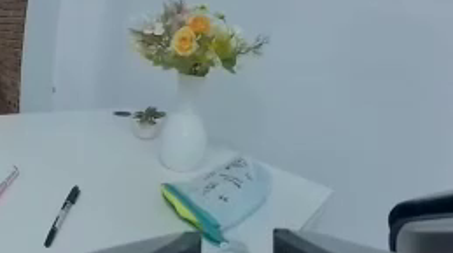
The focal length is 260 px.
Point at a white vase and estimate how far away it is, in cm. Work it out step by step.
Position in the image: (186, 135)
Edge pixels: (181, 170), (190, 75)
Span in the image = sqrt((190 - 181)**2 + (170 - 75)**2) = 95 px
Physical span ~ 19.3 cm
Depth = focal length * physical span / span in the image = 260 * 19.3 / 95 = 52.8 cm
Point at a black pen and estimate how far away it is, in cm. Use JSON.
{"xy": [72, 196], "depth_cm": 35.7}
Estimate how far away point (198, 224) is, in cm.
34.8
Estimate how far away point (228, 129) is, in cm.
90.9
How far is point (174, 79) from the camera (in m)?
0.994
